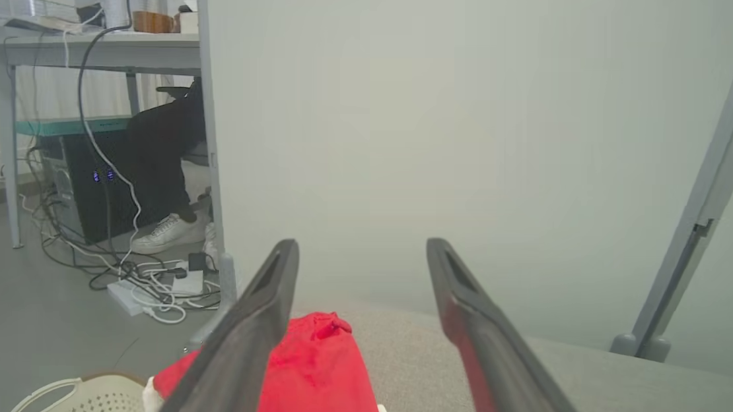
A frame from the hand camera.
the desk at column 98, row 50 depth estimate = 0.859 m
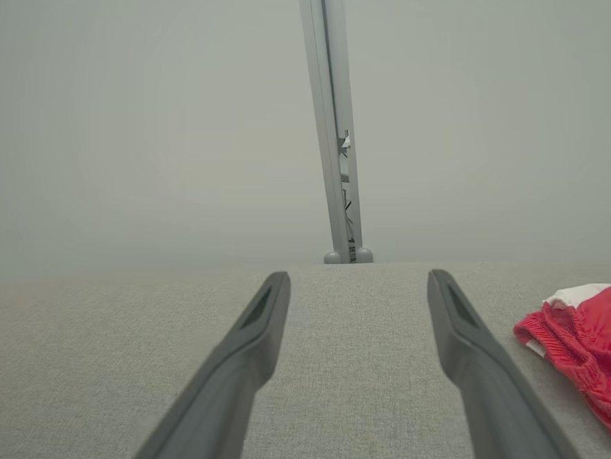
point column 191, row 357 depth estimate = 0.331 m
